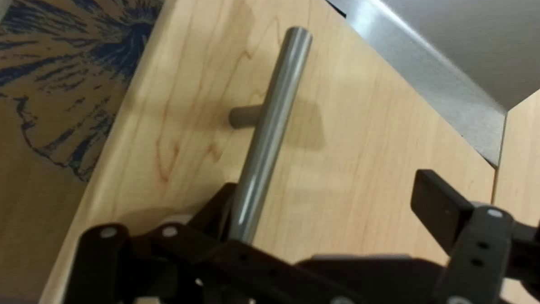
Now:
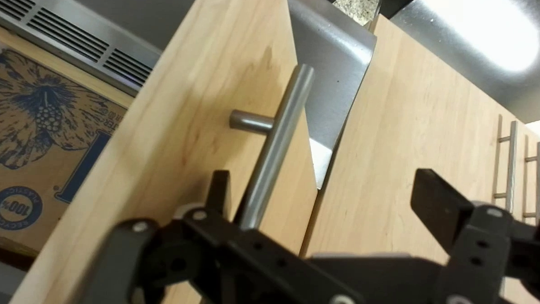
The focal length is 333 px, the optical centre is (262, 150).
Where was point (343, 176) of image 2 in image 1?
[514, 146]
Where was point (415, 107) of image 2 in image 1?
out of view
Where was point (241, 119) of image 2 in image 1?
moved
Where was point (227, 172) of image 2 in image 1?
moved
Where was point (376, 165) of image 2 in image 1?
[539, 126]
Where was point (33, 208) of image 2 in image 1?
hidden
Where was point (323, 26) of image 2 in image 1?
out of view
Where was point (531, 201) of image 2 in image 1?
out of view
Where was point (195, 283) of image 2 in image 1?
on the gripper
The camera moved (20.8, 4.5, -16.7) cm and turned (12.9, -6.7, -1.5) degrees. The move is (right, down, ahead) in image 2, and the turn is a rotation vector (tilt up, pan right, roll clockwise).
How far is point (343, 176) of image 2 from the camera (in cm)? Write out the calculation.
In image 1: (514, 146)
Lens distortion: small
With the camera's turn undone = (514, 146) rotated by (-12.9, 6.7, 1.5) degrees = (589, 234)
Shift in x = 589 − 343 = 246 px
Pixels from centre = 589 − 262 = 327 px
Depth = (focal length × move right − pixels from centre × move ahead) / shift = (333 × 20.8 − 327 × (-16.7)) / 246 = (6926.4 − (-5460.9)) / 246 = 12387.3 / 246 = 50.4 cm
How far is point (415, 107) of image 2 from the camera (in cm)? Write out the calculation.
In image 1: out of view, so can't triangulate
Depth ≈ 60.6 cm
